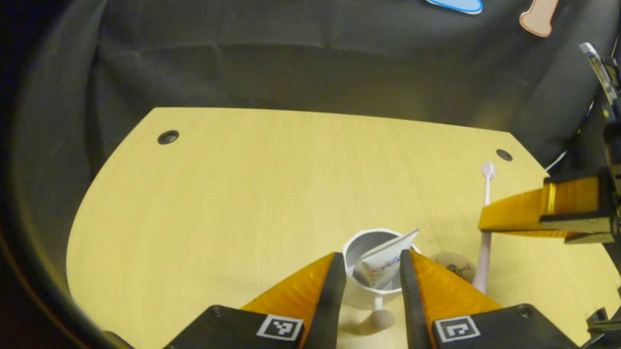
Ranking the spot at (450, 85) and the spot at (469, 176) by depth, the farther comes out as the spot at (450, 85).
Between the spot at (301, 320) and the spot at (457, 163), the more distant from the lens is the spot at (457, 163).
The spot at (561, 74) appears at a camera distance of 41.7cm.
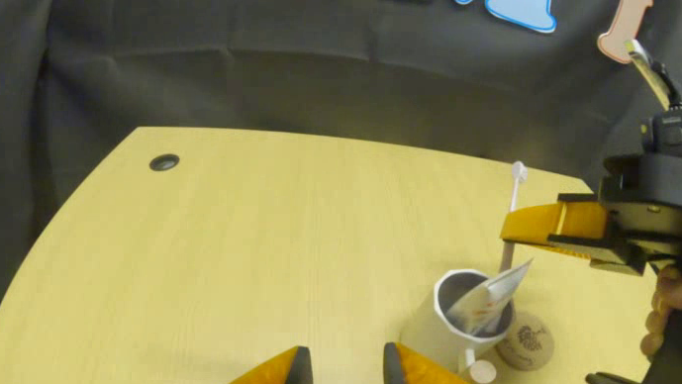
Ranking the spot at (268, 61) and the spot at (195, 235) by depth, the farther comes out as the spot at (268, 61).
The spot at (338, 68) appears at a camera distance of 61.6cm.
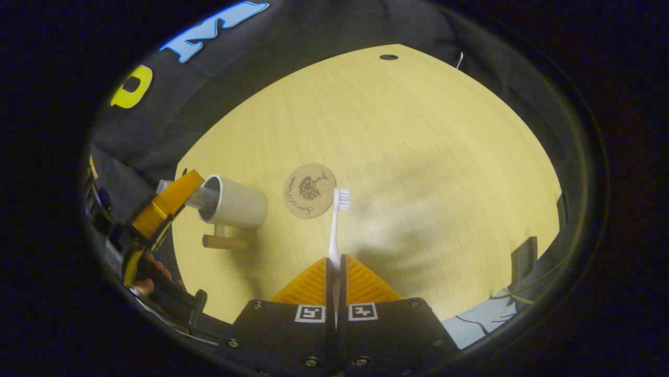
Ranking the spot at (398, 301) and the spot at (447, 121) by depth, the farther comes out as the spot at (447, 121).
The spot at (370, 166) appears at a camera distance of 23.5cm.
